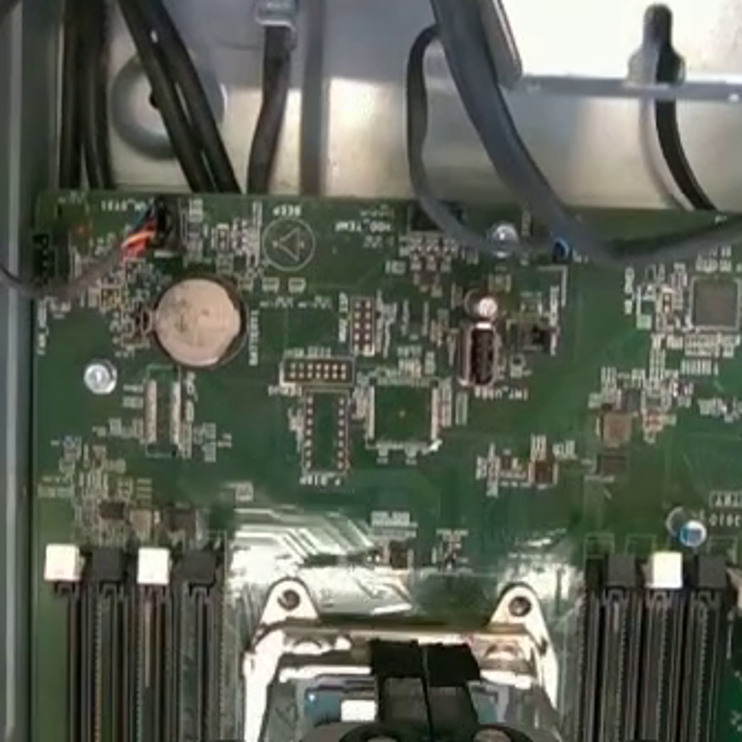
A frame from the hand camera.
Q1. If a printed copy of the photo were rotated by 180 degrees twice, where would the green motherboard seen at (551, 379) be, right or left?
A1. Right.

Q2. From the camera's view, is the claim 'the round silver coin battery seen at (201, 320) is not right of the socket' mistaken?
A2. No.

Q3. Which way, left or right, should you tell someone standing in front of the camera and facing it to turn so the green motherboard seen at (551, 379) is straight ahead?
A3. Left.

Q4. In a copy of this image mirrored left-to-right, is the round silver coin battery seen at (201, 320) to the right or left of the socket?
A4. Right.

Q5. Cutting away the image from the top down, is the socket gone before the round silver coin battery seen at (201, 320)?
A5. No.

